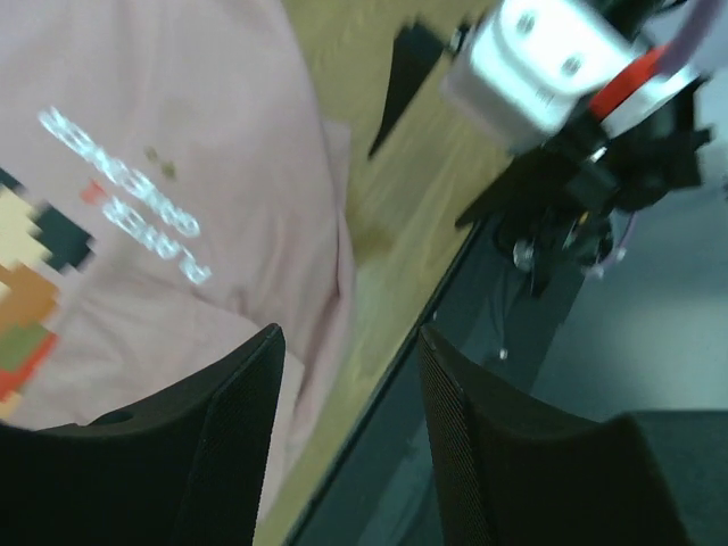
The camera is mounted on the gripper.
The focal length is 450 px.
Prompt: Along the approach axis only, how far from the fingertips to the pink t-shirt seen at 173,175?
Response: 0.161 metres

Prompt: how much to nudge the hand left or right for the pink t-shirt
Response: 0.123 metres left

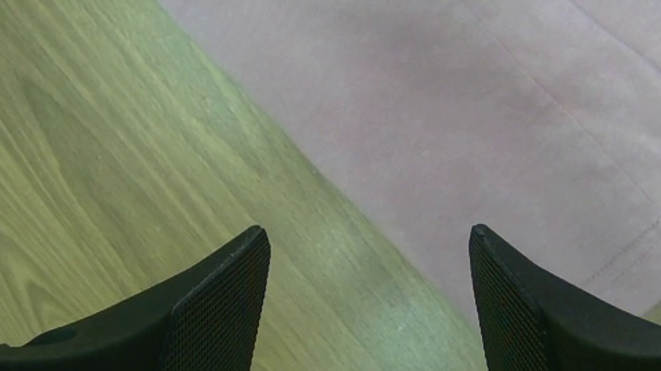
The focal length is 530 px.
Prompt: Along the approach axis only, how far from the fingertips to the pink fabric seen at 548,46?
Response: 0.084 metres

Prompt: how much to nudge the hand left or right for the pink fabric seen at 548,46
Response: 0.068 metres right

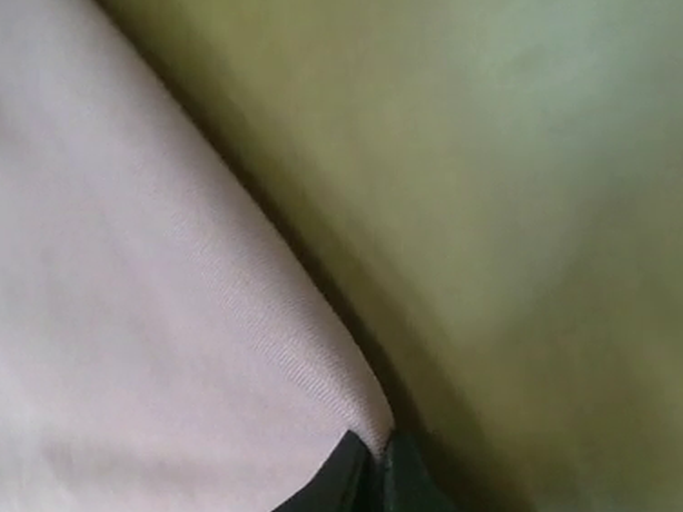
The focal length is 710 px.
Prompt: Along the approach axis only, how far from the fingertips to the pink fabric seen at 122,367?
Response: 0.035 metres

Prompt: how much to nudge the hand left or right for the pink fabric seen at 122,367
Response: 0.069 metres left

